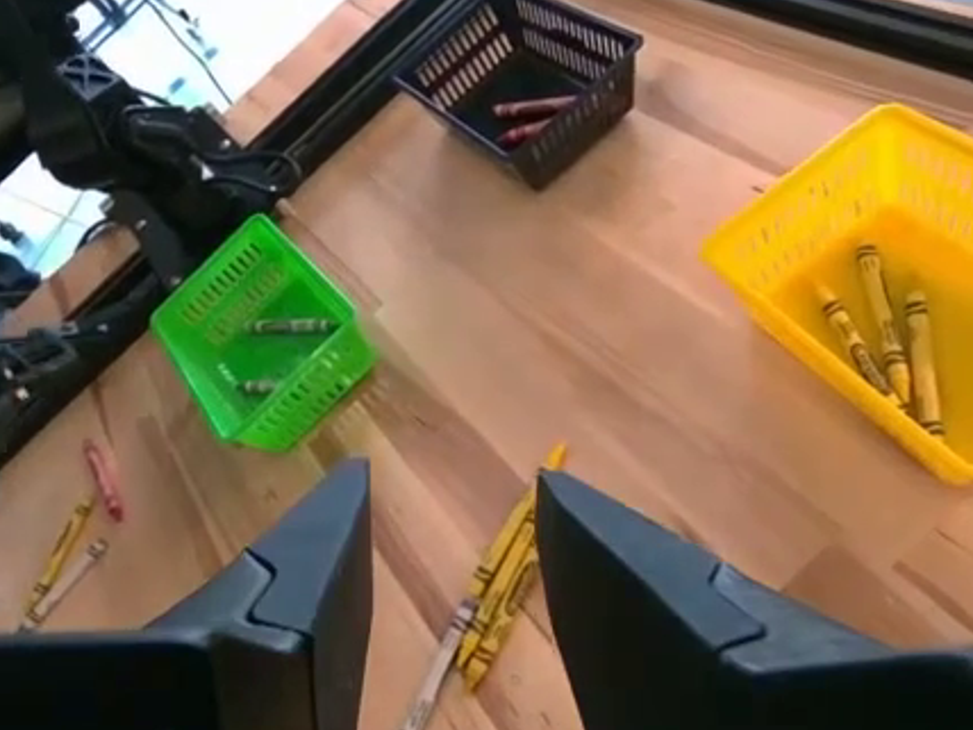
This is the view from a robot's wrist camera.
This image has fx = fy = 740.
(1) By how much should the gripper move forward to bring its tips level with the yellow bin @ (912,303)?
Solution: 232 millimetres
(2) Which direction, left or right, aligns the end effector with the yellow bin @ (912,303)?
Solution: Right
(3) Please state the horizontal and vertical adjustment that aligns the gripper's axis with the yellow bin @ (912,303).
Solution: Right: 225 millimetres, then down: 34 millimetres
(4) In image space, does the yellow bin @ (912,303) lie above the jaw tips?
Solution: Yes
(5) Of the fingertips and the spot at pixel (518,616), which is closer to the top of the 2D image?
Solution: The fingertips
